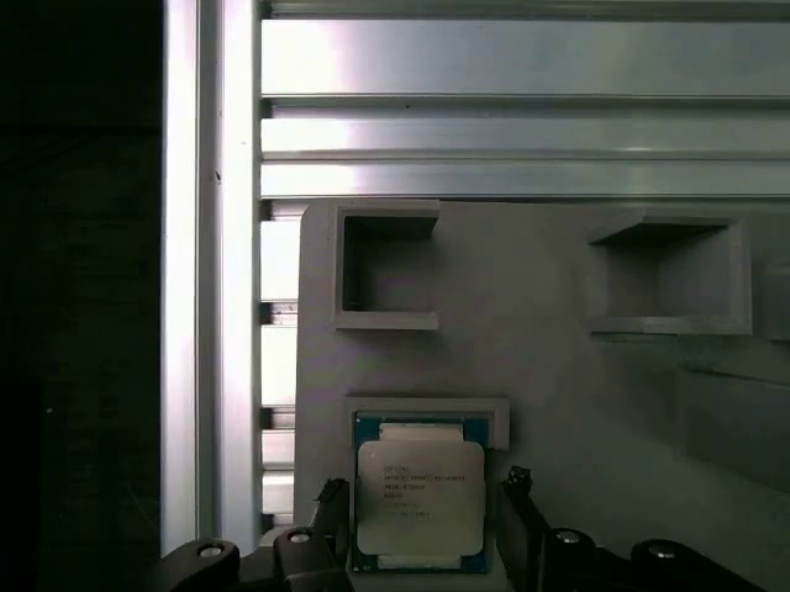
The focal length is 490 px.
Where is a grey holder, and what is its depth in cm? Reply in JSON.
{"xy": [679, 270], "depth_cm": 17.0}
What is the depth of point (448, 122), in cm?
19.1
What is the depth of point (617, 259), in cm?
18.3
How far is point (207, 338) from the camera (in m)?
0.19
